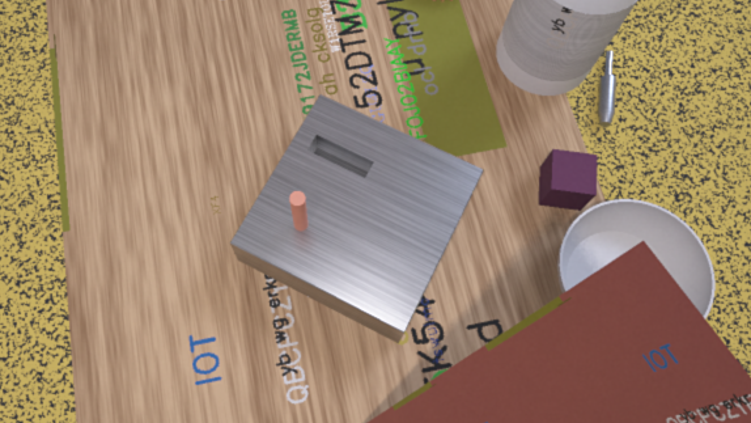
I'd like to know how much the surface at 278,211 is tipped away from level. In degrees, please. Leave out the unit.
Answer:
0
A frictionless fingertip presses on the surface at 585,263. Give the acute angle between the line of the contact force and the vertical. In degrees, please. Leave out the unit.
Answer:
0
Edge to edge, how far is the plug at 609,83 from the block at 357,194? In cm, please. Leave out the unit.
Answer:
8.1
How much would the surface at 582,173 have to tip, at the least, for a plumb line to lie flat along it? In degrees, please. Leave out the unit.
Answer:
90
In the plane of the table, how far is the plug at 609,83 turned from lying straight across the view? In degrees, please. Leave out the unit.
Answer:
80
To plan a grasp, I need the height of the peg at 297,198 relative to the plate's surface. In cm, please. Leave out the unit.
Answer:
3.3
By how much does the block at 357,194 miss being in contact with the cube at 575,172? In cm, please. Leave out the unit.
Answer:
3.5
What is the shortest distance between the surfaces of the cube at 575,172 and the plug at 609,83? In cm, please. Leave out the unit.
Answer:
3.0
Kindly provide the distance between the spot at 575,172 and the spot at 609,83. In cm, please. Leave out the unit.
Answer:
6.8
